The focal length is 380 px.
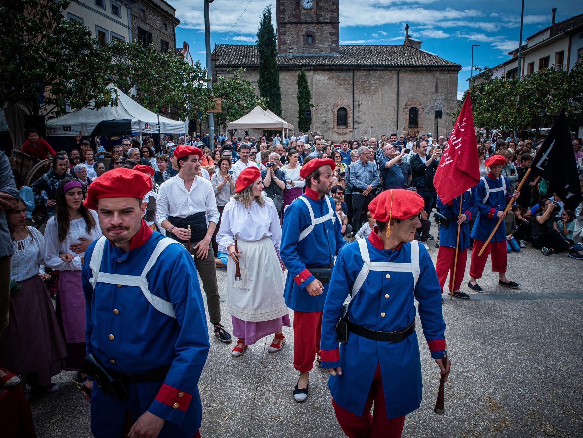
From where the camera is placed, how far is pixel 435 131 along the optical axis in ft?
131

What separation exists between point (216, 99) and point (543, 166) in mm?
11447

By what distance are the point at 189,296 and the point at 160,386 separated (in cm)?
49

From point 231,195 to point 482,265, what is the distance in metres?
4.81

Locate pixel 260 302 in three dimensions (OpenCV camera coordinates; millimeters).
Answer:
(-327, 880, 3986)

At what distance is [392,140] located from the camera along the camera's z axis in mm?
15502

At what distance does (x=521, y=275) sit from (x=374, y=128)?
34.6 metres

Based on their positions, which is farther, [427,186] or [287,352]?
[427,186]

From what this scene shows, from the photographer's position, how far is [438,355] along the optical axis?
2334 millimetres

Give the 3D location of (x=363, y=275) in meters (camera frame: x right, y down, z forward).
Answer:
(0.44, 0.34, 2.30)

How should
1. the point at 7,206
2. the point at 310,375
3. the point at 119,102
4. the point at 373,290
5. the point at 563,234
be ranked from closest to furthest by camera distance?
the point at 373,290 → the point at 7,206 → the point at 310,375 → the point at 563,234 → the point at 119,102

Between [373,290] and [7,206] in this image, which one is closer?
[373,290]

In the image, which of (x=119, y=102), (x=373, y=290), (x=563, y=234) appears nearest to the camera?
(x=373, y=290)

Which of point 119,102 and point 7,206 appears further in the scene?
point 119,102

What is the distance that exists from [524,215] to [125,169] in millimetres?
9125

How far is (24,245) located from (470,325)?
4.93 meters

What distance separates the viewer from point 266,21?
35.2 meters

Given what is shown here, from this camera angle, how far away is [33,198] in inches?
242

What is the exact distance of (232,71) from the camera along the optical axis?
36621 millimetres

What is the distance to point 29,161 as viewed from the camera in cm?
780

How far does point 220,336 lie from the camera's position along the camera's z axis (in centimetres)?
448

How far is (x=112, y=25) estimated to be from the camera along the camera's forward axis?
24.6m

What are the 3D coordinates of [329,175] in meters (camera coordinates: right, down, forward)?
(0.35, -0.40, 3.47)
